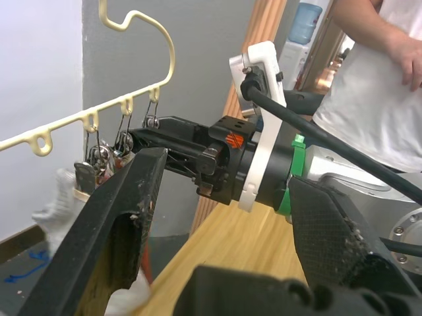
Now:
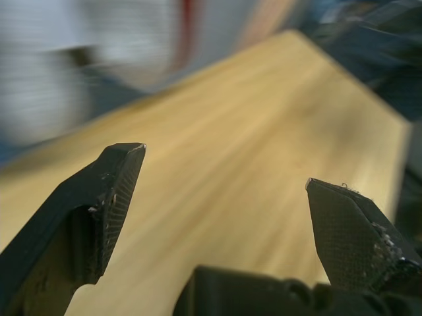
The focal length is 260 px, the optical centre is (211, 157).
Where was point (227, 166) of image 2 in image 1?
out of view
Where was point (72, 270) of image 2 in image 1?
on the gripper
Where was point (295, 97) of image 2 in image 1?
hidden
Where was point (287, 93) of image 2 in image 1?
[290, 243]
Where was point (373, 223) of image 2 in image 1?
on the gripper
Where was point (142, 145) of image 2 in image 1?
on the gripper
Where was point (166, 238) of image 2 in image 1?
out of view
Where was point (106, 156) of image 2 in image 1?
on the gripper
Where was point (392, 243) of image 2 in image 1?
on the gripper
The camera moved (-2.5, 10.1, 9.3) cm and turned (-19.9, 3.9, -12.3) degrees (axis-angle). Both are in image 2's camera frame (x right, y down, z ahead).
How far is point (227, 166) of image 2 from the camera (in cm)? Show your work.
Match in image 1: out of view, so can't triangulate
Depth by eye ≈ 25.3 cm
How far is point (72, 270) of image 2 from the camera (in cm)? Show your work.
Match in image 1: it moves with the camera, so can't triangulate
Depth by eye ≈ 6.4 cm
